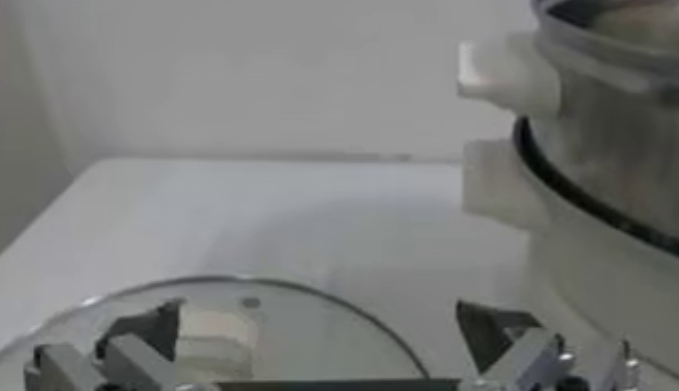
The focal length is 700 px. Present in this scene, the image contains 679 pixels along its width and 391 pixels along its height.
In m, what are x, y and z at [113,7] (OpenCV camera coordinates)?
(-0.233, -0.193, 0.686)

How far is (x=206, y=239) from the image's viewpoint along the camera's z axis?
1.909 feet

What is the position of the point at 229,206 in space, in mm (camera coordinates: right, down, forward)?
(-103, 9, 638)

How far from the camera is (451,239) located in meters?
0.580

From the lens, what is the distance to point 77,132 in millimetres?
744

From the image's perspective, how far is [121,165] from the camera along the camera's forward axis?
72.1 centimetres

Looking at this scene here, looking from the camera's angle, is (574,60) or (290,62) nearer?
(574,60)

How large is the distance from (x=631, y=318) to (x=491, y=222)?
1.007 feet

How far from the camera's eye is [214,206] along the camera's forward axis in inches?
25.14

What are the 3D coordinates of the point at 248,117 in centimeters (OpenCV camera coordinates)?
(-9.7, -8.3, 72.3)

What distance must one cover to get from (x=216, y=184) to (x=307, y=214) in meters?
0.111

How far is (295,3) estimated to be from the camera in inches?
26.40

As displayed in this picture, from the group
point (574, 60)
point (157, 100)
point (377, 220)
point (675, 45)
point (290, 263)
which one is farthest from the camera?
point (157, 100)

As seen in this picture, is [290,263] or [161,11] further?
[161,11]

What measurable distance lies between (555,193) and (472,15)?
0.385 metres

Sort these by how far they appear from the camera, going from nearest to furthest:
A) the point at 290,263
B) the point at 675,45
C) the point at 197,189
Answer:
the point at 675,45 → the point at 290,263 → the point at 197,189

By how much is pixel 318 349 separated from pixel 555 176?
19.5 centimetres

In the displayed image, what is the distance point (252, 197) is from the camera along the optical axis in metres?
0.651

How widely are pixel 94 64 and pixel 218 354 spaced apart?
1.506 ft

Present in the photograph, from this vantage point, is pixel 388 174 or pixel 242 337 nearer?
pixel 242 337

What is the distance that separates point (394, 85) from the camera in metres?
0.697

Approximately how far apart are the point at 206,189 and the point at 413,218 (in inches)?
8.01

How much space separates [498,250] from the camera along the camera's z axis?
0.565m
